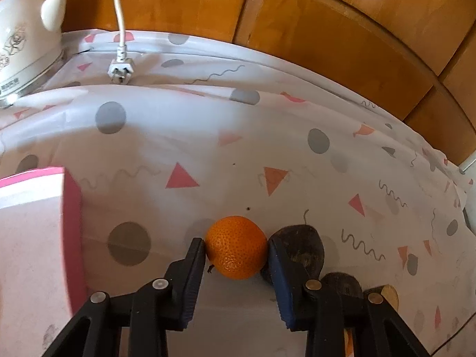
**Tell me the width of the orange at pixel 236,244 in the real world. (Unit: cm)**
approximately 3.3 cm

